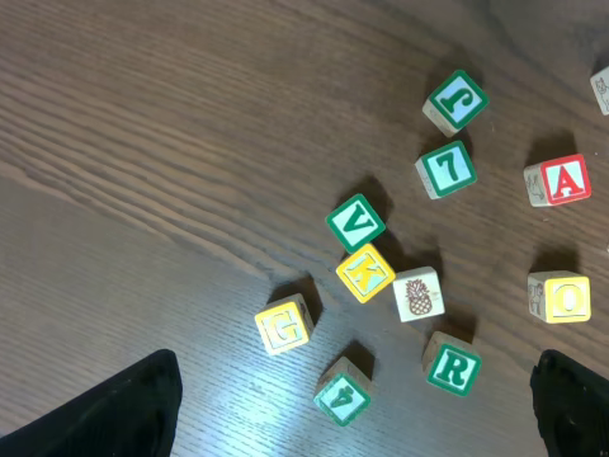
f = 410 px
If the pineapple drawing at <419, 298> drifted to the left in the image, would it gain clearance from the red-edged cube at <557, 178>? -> Yes
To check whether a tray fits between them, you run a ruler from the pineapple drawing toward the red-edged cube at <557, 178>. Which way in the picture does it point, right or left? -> Right
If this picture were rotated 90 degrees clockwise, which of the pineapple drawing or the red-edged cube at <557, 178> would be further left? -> The pineapple drawing
